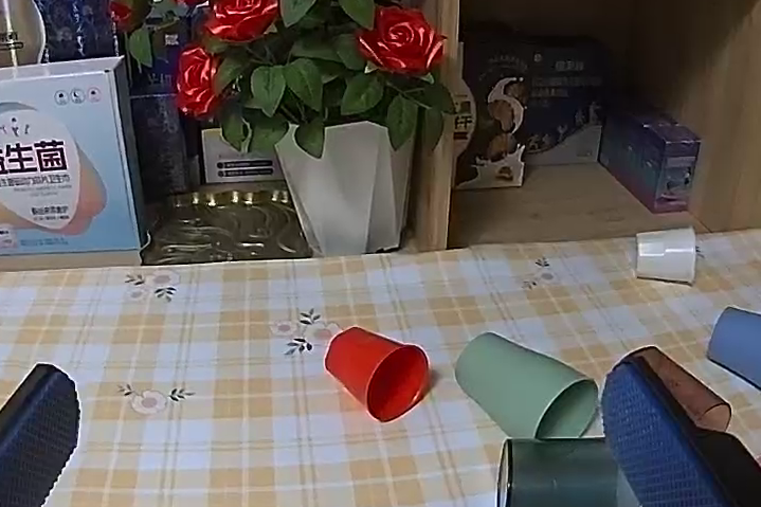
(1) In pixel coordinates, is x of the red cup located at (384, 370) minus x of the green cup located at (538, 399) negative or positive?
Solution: Negative.
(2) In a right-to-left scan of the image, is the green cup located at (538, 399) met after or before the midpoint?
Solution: Before.
